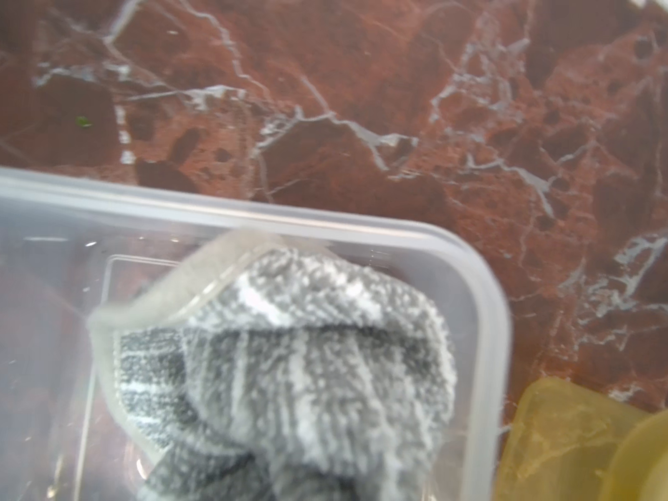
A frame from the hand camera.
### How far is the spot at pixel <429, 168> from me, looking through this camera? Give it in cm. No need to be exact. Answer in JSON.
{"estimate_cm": 14}

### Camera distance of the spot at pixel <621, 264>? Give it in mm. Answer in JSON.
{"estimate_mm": 139}

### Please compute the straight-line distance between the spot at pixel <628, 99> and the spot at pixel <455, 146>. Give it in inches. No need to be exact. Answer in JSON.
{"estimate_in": 4}

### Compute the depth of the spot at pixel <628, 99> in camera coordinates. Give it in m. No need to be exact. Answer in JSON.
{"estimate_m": 0.14}

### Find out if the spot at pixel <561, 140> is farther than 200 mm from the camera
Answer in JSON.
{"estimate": false}

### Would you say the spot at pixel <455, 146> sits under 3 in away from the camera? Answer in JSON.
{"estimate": false}

